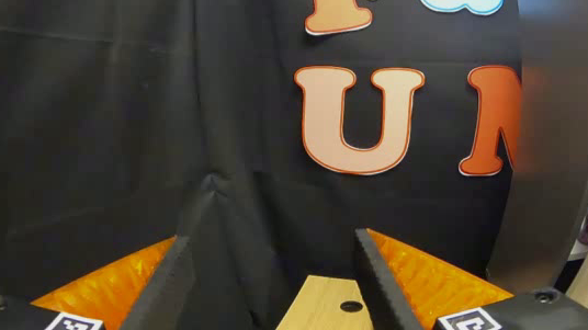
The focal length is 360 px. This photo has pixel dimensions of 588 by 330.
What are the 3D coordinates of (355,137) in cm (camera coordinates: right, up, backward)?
(16.5, 7.9, -92.5)

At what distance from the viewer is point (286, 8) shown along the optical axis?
2.863 feet

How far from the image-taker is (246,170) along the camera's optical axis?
102.5cm

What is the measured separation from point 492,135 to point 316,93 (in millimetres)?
490

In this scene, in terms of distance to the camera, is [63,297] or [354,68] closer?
[63,297]

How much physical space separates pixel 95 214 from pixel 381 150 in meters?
0.70

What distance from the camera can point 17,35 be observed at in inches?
15.61

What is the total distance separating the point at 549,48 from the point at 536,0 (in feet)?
0.39

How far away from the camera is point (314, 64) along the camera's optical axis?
0.90 metres

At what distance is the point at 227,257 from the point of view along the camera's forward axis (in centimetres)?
106.5

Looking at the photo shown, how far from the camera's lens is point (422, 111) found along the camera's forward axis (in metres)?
0.85

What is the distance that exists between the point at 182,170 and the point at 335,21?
0.61 meters

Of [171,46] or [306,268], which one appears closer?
[171,46]

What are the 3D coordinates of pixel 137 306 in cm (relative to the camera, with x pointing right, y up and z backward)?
(-4.9, -5.7, -10.1)

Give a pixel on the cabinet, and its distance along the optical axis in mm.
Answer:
[551,98], 499 mm

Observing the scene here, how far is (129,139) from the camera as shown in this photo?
708 mm

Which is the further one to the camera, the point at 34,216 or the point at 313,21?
the point at 313,21

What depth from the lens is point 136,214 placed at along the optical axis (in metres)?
0.75
